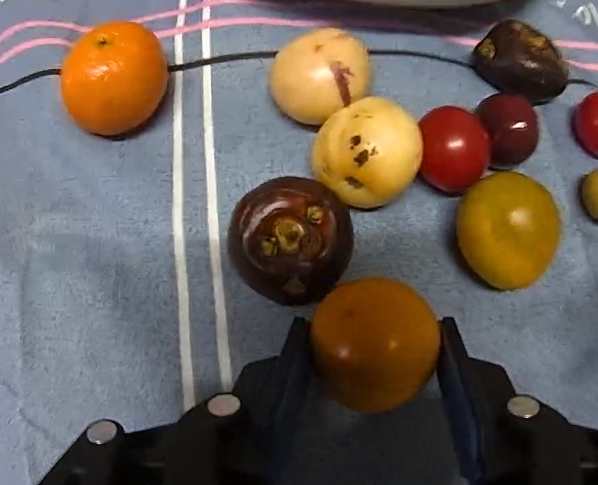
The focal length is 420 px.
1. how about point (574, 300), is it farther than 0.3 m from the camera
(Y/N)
N
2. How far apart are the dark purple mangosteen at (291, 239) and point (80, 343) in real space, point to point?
The Euclidean distance from the dark purple mangosteen at (291, 239) to point (80, 343) measures 0.086 m.
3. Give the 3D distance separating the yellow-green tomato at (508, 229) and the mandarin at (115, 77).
The segment joining the yellow-green tomato at (508, 229) and the mandarin at (115, 77) has a length of 0.147 m.
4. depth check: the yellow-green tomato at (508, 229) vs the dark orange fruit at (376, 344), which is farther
Comparing how far the yellow-green tomato at (508, 229) and the dark orange fruit at (376, 344) are from the camera, the farther is the yellow-green tomato.
